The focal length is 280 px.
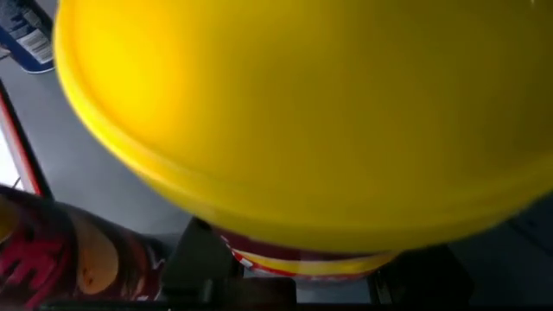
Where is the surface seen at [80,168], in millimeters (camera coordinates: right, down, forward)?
(-188, 14, 277)

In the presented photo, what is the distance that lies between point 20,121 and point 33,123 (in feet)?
0.053

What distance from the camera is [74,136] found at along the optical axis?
297 mm

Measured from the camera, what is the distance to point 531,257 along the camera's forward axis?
0.215 meters

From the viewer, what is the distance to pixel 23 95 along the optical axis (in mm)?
330

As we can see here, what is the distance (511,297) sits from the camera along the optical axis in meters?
0.204

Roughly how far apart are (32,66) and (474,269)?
0.495 meters

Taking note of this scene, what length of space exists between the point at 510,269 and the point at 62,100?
457mm

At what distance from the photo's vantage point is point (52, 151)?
0.289 metres

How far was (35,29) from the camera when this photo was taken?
314 mm

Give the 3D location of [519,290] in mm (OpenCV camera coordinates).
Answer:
(179, 99, 206)

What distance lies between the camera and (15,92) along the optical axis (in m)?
0.333

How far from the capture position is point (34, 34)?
1.031ft

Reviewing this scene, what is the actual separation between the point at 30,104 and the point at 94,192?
155mm

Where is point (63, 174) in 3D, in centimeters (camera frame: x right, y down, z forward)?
(-20.3, 1.9, 27.5)

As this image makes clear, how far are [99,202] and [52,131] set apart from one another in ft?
0.365

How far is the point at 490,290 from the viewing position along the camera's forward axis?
0.207 meters
